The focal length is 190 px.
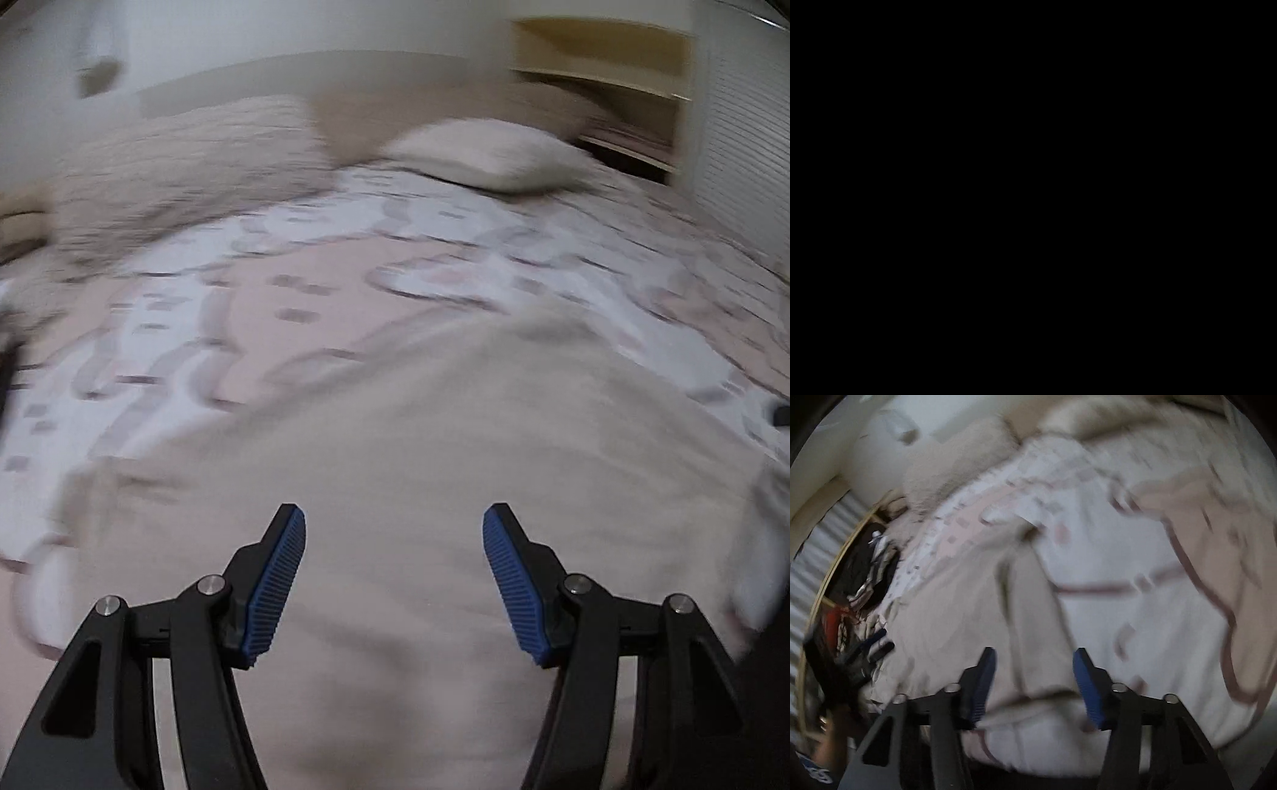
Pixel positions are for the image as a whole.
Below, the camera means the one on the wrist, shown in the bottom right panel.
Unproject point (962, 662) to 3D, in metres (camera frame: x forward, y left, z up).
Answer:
(0.226, 0.096, -0.077)

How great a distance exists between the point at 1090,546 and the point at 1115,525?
0.150 feet

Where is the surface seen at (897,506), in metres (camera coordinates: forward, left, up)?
(0.824, 0.866, 0.608)

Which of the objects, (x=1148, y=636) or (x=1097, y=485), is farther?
(x=1097, y=485)

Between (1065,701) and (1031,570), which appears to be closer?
(1065,701)

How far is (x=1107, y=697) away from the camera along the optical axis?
0.068 metres

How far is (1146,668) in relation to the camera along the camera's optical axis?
0.124 metres

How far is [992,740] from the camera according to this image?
0.155 m

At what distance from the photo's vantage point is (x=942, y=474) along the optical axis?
680 millimetres

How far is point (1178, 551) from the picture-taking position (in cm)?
14.6

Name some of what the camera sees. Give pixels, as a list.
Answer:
- wooden rail [835, 567]

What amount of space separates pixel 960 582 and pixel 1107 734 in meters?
0.309

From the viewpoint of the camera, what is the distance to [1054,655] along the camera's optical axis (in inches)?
6.69

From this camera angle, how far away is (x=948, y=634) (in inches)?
10.49

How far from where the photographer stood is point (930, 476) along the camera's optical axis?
687 millimetres

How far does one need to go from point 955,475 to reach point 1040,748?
0.994m

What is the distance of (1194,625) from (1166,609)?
3.1 centimetres

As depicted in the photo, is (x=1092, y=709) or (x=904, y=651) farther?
(x=904, y=651)
